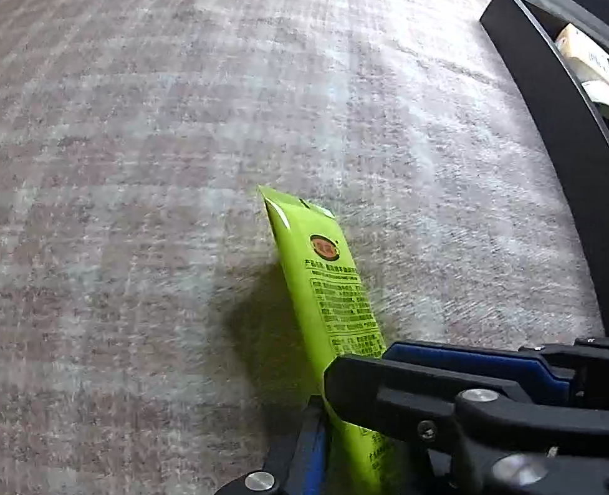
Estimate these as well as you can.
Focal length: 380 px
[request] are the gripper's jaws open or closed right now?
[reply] the jaws are partly open, with the tube between them.
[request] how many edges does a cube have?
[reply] a cube has 12 edges.
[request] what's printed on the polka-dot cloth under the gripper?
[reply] it's not polka-dot, it's a plaid-like pattern
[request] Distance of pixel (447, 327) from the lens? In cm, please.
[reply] Roughly 14.9 centimeters
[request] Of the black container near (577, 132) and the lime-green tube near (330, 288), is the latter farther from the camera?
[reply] No
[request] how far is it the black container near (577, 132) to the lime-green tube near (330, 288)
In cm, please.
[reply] Roughly 20.3 centimeters
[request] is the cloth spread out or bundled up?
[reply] spread out
